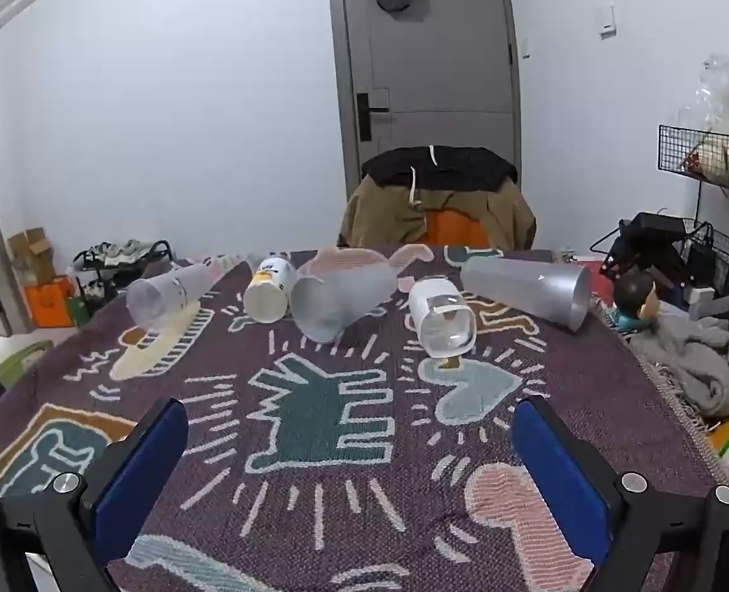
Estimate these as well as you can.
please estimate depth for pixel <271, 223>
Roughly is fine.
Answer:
192 centimetres
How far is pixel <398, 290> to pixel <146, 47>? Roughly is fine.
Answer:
197 centimetres
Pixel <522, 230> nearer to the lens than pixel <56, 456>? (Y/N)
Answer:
N
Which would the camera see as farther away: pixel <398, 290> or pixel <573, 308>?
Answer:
Pixel <398, 290>
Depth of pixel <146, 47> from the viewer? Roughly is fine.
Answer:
148 centimetres
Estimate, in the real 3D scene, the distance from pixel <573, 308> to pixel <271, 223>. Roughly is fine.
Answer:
171 centimetres
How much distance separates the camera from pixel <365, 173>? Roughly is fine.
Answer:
122 centimetres
